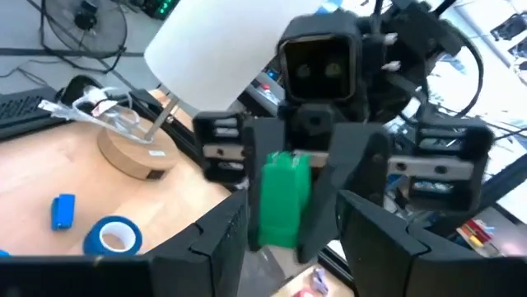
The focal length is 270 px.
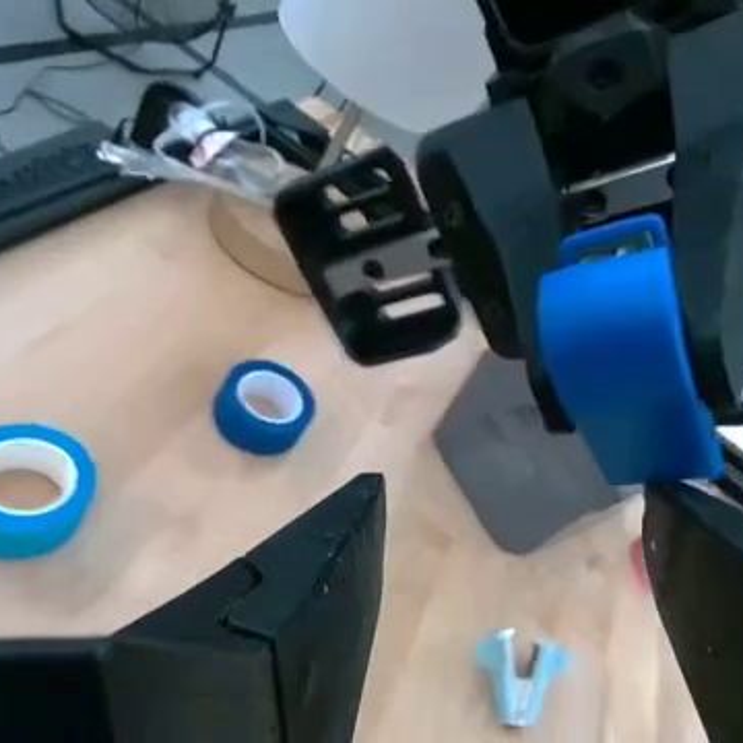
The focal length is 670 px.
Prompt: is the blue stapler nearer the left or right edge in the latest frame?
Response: right

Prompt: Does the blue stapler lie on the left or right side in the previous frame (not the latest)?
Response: left

